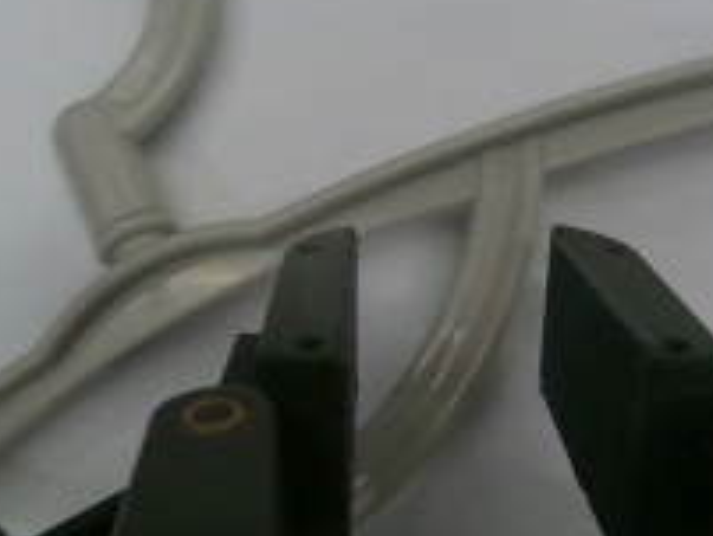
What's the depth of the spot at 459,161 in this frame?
119 mm

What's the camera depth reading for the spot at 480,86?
133 mm

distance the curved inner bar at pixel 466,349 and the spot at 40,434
77 mm

